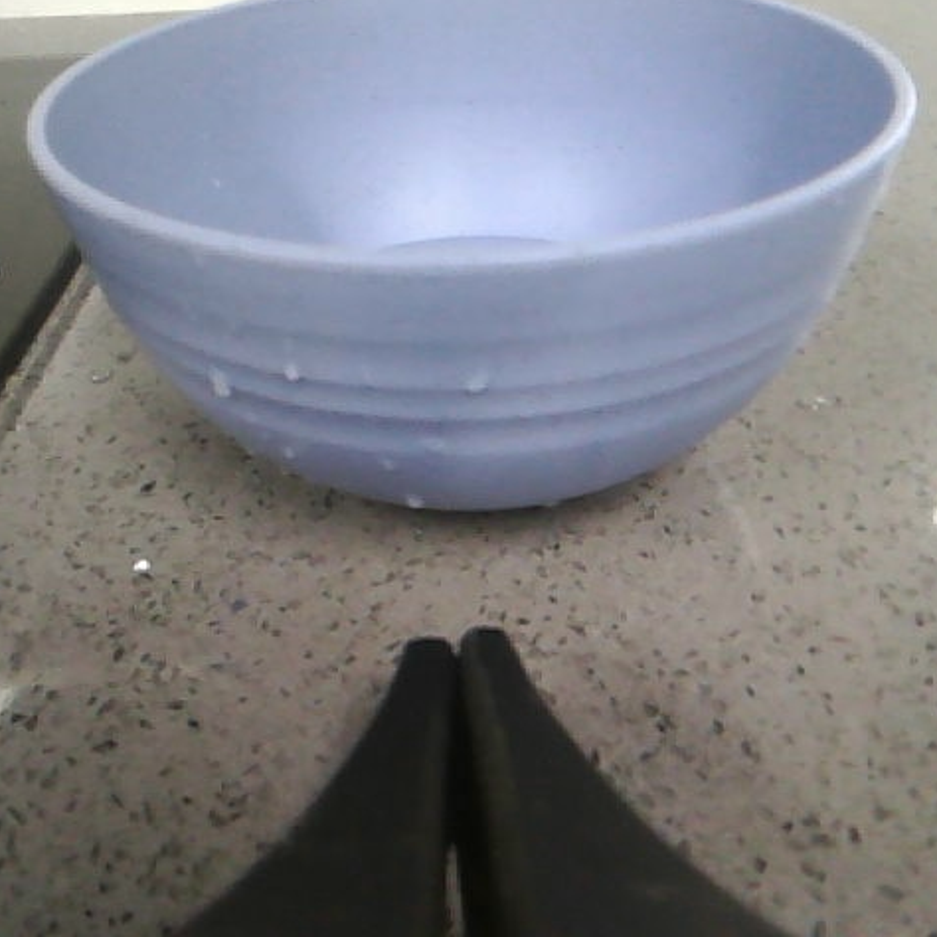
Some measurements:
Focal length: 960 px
- the light-blue bowl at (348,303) lateral offset from jaws (metres; positive means right): -0.015
- wrist-cam vertical offset from the gripper axis to the light-blue bowl (metres; positive means up): +0.045
- TCP to the light-blue bowl along tool axis (metres): 0.020
